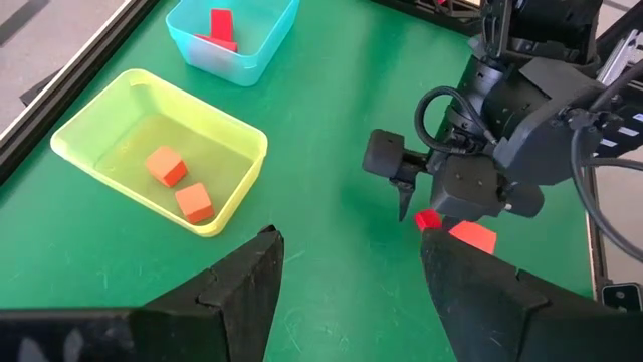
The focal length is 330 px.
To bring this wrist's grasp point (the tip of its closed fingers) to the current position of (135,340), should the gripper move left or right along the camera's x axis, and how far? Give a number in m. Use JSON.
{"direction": "left", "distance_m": 0.031}

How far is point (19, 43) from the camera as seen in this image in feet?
4.654

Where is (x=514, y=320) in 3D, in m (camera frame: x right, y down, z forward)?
(0.037, 0.026, 0.062)

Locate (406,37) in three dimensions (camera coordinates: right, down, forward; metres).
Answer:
(0.142, -0.252, 0.559)

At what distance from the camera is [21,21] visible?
4.809ft

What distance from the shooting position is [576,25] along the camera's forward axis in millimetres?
227

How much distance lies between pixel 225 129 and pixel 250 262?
1.083ft

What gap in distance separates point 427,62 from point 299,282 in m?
0.413

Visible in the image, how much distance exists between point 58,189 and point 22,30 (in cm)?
166.8

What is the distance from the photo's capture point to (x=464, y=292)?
0.261ft

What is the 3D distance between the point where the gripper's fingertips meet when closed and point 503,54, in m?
0.204

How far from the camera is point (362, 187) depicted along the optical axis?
423 mm

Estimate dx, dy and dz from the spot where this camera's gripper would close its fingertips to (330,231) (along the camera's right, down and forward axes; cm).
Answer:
(-0.3, 3.8, 28.1)

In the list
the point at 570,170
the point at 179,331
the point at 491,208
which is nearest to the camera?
the point at 179,331

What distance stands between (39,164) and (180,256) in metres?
0.198

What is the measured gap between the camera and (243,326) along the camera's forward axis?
0.227 feet

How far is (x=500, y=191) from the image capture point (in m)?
0.281

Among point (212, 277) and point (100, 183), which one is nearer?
point (212, 277)

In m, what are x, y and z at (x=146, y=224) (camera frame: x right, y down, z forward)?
(-0.199, 0.046, 0.361)

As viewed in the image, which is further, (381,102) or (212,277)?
(381,102)

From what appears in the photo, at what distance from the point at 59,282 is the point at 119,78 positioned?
21.9 cm

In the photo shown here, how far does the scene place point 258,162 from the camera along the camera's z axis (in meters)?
0.352

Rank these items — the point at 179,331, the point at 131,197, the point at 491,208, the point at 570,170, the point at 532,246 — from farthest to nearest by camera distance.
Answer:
the point at 532,246, the point at 131,197, the point at 491,208, the point at 570,170, the point at 179,331

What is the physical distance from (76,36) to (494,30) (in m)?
1.860

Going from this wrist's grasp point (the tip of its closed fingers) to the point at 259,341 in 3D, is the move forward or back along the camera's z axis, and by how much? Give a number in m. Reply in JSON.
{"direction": "back", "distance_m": 0.028}

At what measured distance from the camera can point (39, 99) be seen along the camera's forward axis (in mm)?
391

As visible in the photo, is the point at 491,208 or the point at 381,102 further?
the point at 381,102
